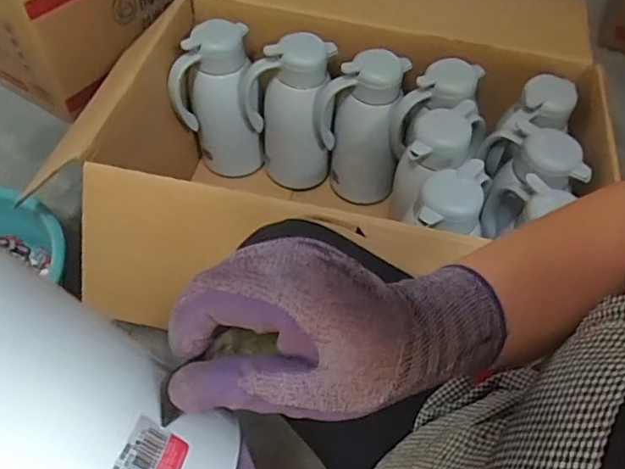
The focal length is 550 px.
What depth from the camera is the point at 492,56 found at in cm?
96.9

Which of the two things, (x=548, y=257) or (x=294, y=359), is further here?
(x=548, y=257)

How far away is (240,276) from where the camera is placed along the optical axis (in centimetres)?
23.1

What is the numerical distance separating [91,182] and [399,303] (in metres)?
0.586

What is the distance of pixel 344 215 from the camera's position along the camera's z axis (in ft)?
2.329

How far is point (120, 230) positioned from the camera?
0.736 meters

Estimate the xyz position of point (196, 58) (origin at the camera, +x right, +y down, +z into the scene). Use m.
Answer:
(-0.197, -0.299, 0.953)

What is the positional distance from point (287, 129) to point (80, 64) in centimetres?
49.6

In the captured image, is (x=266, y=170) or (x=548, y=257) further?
(x=266, y=170)

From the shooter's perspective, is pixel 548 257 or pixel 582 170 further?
pixel 582 170

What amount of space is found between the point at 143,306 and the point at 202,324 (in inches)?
23.52

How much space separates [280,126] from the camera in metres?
1.041

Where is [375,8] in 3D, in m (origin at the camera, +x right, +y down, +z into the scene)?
(0.113, -0.399, 0.980)

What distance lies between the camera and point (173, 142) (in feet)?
3.282

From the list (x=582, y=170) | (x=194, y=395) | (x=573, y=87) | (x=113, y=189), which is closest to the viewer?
(x=194, y=395)

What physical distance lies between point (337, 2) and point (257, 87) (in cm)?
20.3

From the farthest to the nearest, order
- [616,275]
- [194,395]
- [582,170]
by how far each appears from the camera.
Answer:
[582,170] > [616,275] > [194,395]

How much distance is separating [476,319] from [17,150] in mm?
1203

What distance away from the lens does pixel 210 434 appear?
241 millimetres

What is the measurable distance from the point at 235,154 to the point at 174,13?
0.914ft

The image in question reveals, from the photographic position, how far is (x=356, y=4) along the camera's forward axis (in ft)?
3.210

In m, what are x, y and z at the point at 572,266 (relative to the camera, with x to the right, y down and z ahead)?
(0.156, 0.019, 0.320)

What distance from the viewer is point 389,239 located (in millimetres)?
682
